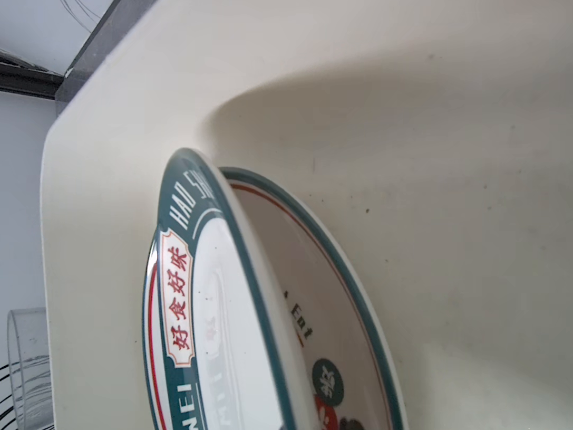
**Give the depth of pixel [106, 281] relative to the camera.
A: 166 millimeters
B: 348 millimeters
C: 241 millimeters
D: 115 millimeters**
C

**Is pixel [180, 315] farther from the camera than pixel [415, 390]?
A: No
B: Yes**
B

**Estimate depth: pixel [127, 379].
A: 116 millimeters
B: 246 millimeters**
B

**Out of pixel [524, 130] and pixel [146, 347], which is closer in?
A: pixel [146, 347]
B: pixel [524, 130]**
B

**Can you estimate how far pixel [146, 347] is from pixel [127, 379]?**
28 millimeters

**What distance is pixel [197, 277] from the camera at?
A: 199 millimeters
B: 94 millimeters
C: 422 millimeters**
A

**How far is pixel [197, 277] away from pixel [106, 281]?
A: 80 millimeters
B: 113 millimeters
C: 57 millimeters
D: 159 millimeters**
A

